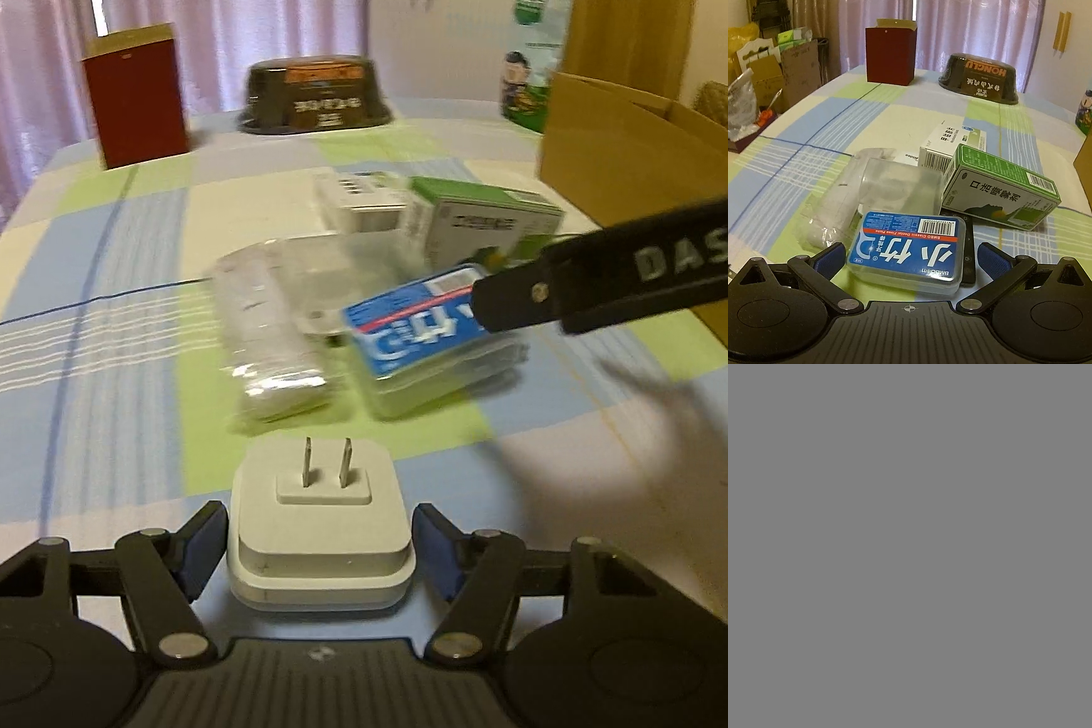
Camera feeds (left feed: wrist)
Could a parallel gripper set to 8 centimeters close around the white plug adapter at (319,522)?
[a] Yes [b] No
a

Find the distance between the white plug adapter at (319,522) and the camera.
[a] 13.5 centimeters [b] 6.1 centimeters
a

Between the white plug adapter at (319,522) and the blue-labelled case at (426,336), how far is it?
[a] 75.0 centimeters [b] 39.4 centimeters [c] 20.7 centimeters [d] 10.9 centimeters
d

